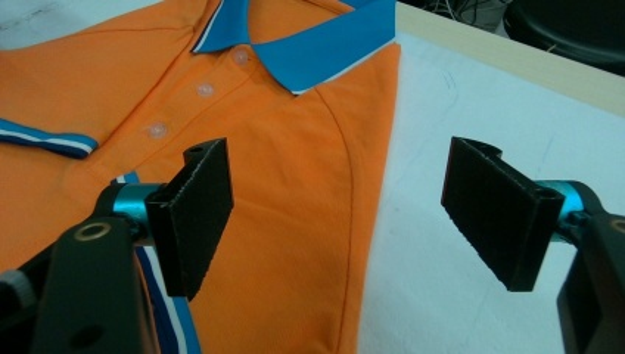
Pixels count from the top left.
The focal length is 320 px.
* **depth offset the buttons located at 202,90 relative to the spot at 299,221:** 6.1 centimeters.
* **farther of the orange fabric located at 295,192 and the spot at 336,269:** The orange fabric located at 295,192.
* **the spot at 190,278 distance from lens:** 7.9 centimeters.
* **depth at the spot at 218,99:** 24.5 centimeters.
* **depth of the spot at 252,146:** 21.9 centimeters.
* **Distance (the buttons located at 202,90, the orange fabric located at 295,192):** 11.8 centimeters.
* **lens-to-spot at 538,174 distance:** 21.0 centimeters.
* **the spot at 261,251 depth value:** 17.9 centimeters.
